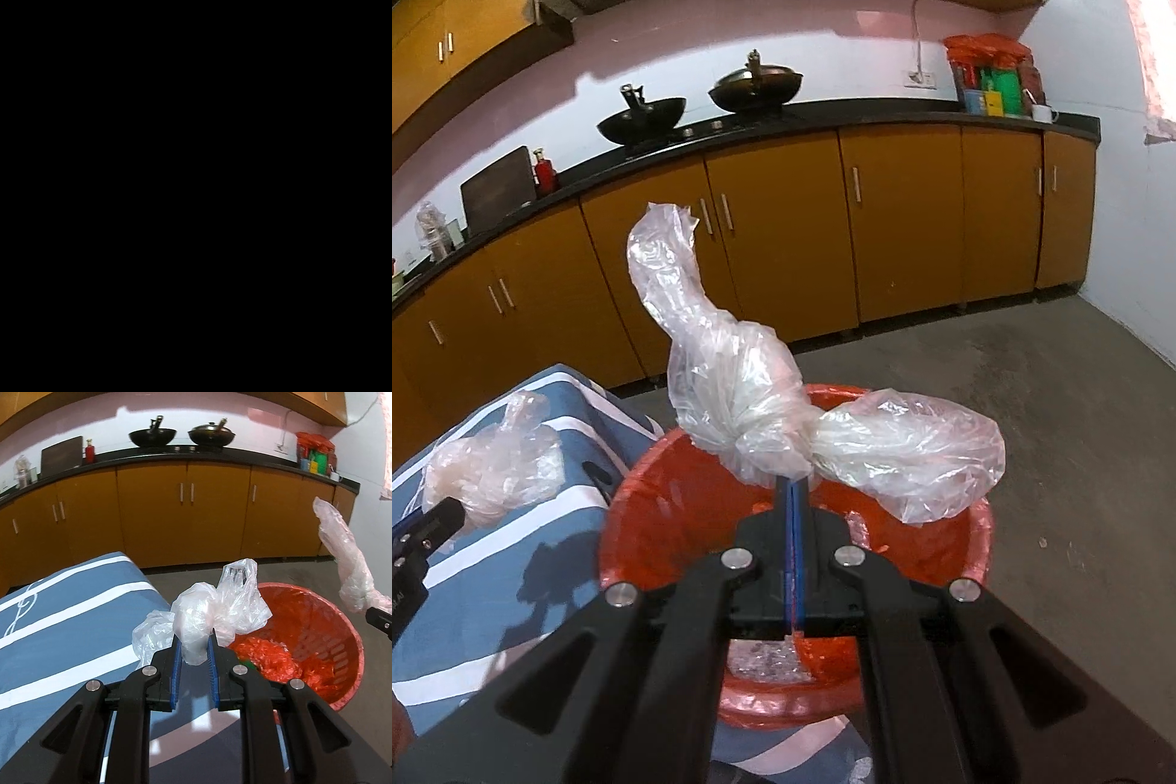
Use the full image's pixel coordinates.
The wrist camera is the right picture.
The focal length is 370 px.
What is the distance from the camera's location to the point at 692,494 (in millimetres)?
333

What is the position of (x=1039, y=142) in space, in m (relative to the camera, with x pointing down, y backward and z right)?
(-0.884, -0.841, 0.892)

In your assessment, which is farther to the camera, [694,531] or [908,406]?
[694,531]

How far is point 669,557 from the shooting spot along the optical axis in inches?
11.52

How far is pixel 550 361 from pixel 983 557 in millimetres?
1339

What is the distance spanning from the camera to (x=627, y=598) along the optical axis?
62 millimetres

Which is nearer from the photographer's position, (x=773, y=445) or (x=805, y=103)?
(x=773, y=445)

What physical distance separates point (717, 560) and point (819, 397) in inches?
10.53

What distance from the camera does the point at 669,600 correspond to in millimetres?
68

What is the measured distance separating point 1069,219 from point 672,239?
1.596m

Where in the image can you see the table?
(491,562)

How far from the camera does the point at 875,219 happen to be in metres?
1.015

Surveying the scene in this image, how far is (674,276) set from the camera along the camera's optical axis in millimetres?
134

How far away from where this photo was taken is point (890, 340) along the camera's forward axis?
1.246 metres

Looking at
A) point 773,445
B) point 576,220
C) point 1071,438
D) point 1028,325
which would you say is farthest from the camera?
point 1028,325

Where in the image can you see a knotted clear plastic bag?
[769, 411]

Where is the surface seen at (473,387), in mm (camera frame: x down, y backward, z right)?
(-20, -1094, -1239)

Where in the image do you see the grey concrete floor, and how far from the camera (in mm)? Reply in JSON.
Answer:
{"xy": [1093, 422], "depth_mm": 775}

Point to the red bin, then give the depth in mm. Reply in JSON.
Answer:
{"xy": [648, 519], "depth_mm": 280}

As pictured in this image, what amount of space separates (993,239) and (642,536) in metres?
1.350

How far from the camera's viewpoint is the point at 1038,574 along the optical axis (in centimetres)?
54.5
